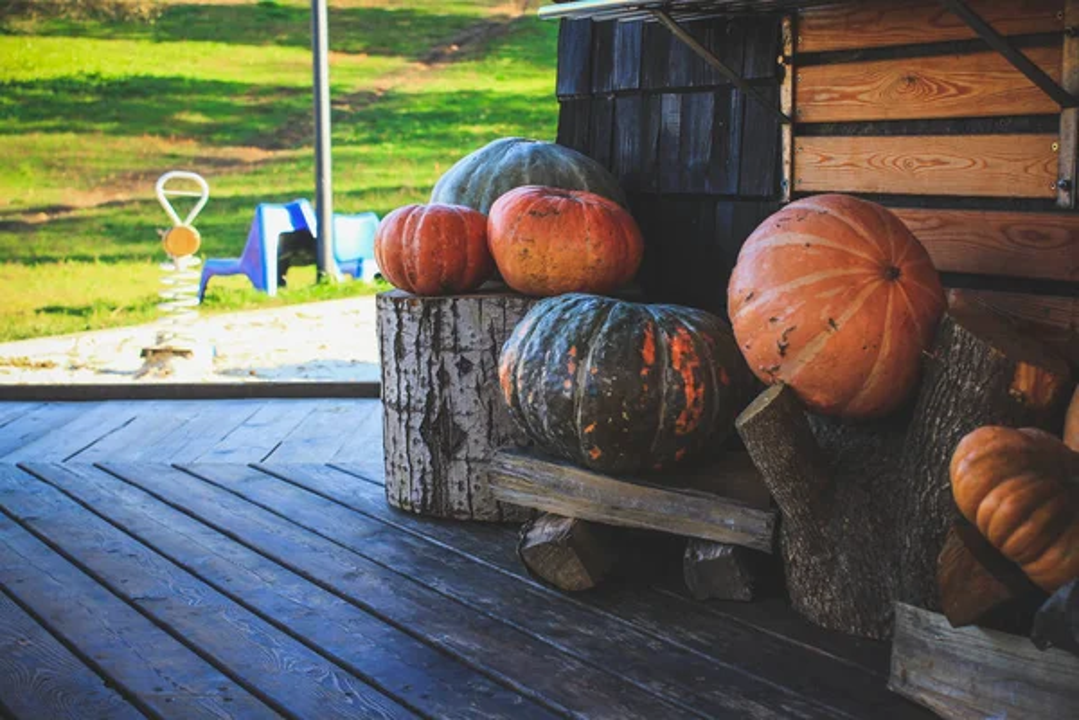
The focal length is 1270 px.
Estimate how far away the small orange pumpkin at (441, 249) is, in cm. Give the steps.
Edge pixels: (373, 249), (489, 249)
Real span ≈ 33.9 cm
Span in pixels = 489 − 373 = 116 px
Distance = focal length × real span ÷ span in pixels = 1270 × 33.9 ÷ 116 = 371.1 cm
